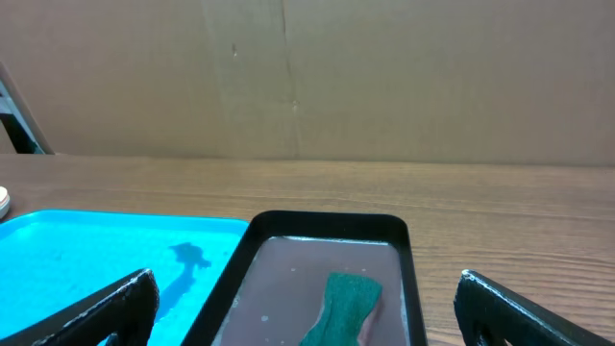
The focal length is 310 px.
Prompt: Say how far the tool tip is from the black tray at <363, 227>. [cm] No need to be exact.
Response: About 30 centimetres.

Prompt: What is the current distance between the fingertips and the wet tray at <298, 246>, in cm? No need to be exact.
Response: Close to 30 centimetres.

